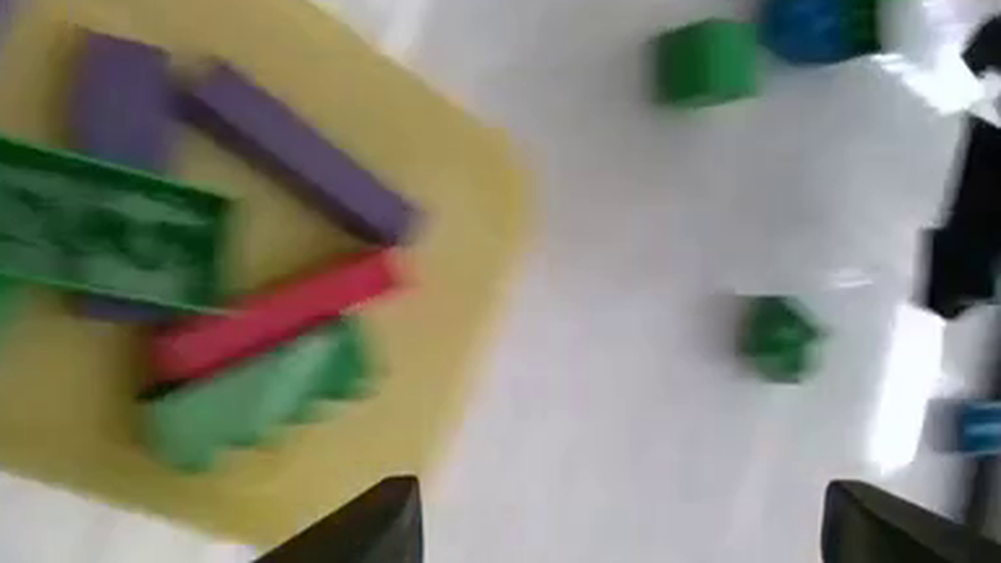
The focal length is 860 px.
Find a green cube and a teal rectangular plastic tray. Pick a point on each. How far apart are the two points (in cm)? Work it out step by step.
Green cube: pixel (707, 50), depth ≈ 34.6 cm
Teal rectangular plastic tray: pixel (35, 215), depth ≈ 20.5 cm
Offset across the image ≈ 21.2 cm
Depth offset = 34.6 - 20.5 = 14.1 cm
Straight-line distance = √(offset across the image² + depth offset²) = √(21.2² + 14.1²) = 25.5 cm
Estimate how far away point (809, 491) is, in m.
0.45
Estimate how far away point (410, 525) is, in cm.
9.9
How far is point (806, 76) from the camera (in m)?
0.42
